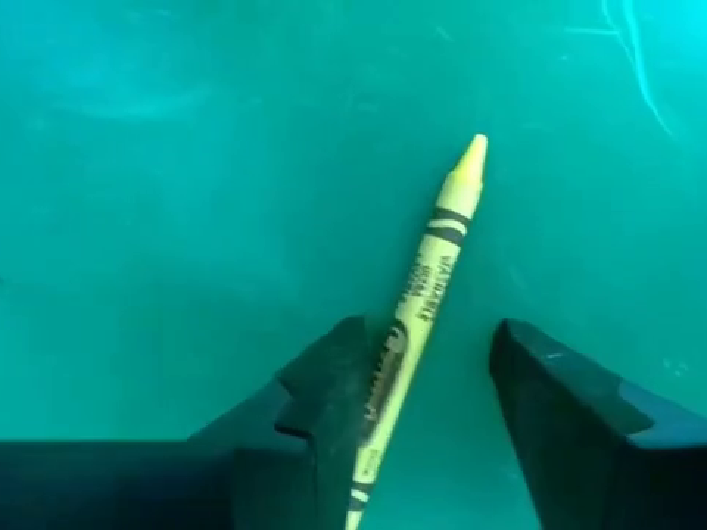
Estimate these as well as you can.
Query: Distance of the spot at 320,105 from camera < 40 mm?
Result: No.
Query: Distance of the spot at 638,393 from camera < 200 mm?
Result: Yes.
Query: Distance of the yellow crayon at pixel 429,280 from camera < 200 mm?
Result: Yes.
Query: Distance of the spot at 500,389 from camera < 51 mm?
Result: No.
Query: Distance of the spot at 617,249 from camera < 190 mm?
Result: Yes.
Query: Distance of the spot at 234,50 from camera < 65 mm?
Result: No.
